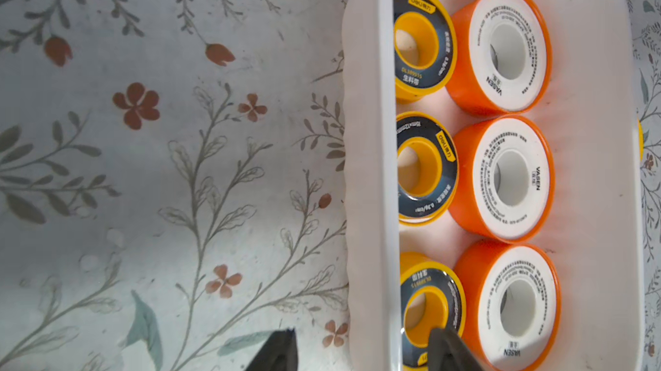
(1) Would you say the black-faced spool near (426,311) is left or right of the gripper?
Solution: Right, I think.
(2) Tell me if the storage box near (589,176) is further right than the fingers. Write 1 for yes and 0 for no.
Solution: 1
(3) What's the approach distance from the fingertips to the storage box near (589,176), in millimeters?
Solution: Close to 114 mm.
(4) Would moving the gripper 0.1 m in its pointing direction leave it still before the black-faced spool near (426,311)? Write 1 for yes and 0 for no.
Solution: 0
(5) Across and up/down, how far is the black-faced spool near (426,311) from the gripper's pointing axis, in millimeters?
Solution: It's 30 mm right and 63 mm down.
